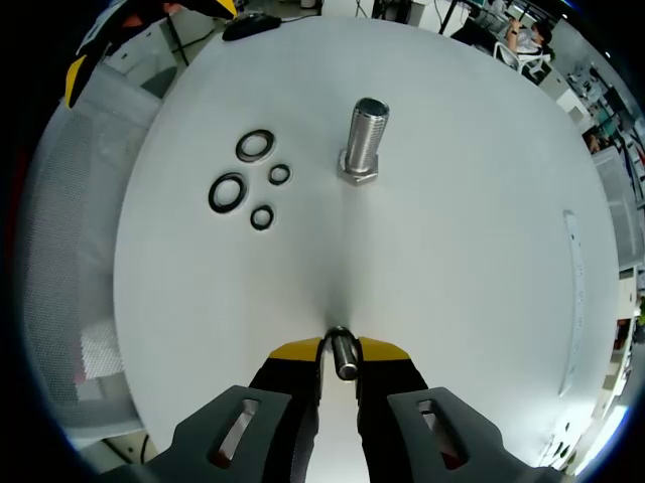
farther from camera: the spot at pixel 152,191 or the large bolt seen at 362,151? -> the spot at pixel 152,191
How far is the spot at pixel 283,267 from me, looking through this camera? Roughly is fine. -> 14 centimetres
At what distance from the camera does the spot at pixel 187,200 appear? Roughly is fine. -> 15 centimetres
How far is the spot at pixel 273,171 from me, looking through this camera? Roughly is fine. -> 15 centimetres
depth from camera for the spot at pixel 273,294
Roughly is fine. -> 14 centimetres
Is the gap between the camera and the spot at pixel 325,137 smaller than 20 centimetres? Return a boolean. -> true
